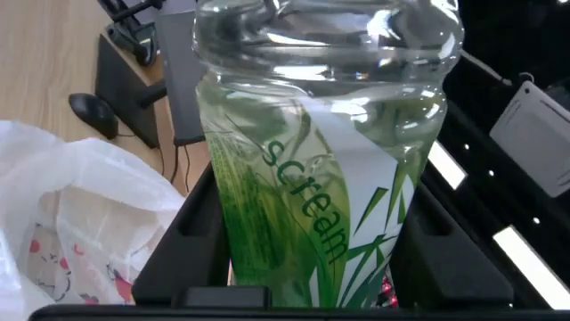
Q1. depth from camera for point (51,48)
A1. 45.0 cm.

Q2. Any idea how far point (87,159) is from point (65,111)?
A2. 16.4 cm.

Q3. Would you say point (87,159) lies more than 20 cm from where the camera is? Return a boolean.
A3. True

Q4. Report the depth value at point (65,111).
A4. 40.8 cm.

